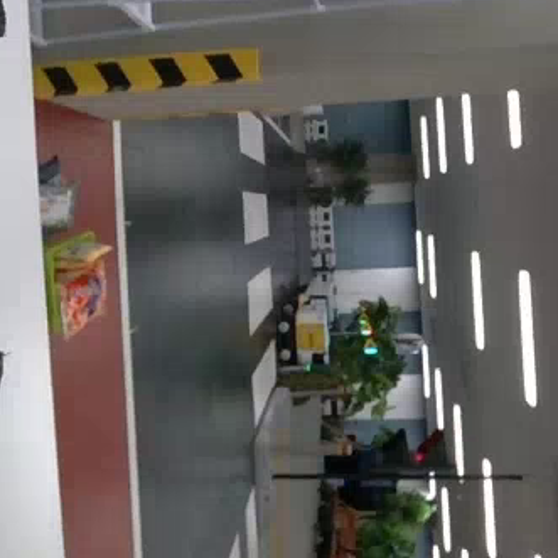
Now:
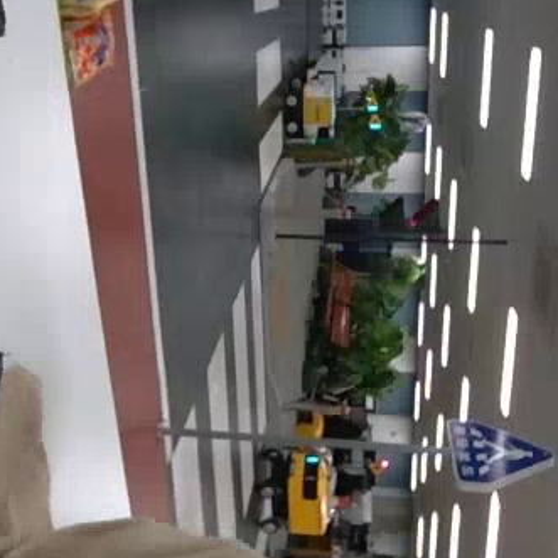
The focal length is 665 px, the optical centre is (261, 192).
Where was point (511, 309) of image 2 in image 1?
[537, 557]
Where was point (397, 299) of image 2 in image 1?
[407, 542]
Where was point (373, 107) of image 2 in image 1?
[367, 330]
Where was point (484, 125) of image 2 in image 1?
[481, 347]
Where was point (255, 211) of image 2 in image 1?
[249, 448]
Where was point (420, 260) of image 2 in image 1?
[429, 495]
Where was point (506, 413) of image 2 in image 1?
out of view
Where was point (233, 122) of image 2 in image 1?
[225, 355]
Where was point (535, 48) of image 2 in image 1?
[522, 270]
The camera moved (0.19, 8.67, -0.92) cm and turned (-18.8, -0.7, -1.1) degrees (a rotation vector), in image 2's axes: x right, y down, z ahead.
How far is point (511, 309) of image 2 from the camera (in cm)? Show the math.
Same point in image 1: (537, 557)
Lens distortion: small
Corrected for the turn = (537, 557) rotated by (18.8, 0.7, 1.1) degrees = (511, 314)
Shift in y = 314 - 309 = 5 px, too small to triangulate
Depth by eye ≈ 699.7 cm
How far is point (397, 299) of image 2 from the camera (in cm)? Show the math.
Same point in image 1: (407, 542)
Lens distortion: small
Corrected for the turn = (407, 542) rotated by (18.8, 0.7, 1.1) degrees = (396, 300)
Shift in x = 396 - 397 = -1 px, too small to triangulate
Depth by eye ≈ 1296.5 cm
